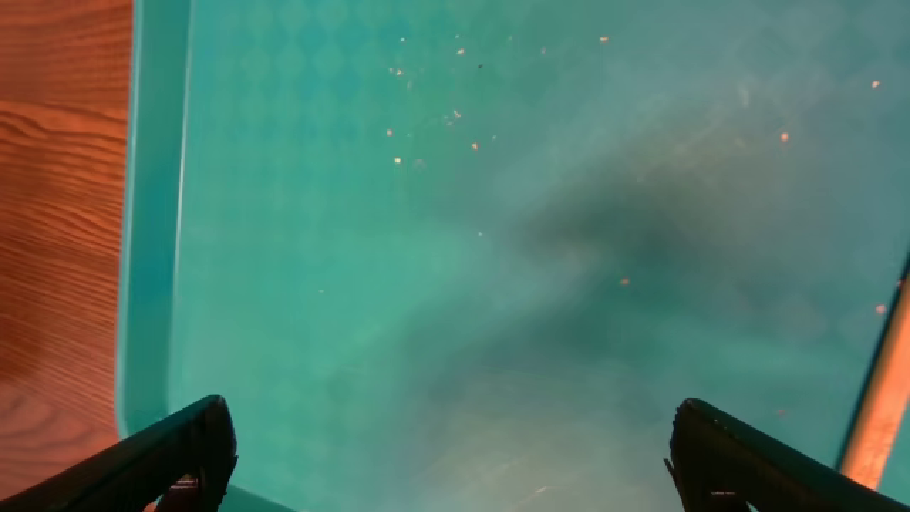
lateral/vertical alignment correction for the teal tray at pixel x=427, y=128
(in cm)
left: 0.9 and up: 4.4
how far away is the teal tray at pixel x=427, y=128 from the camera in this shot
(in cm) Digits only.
16.3
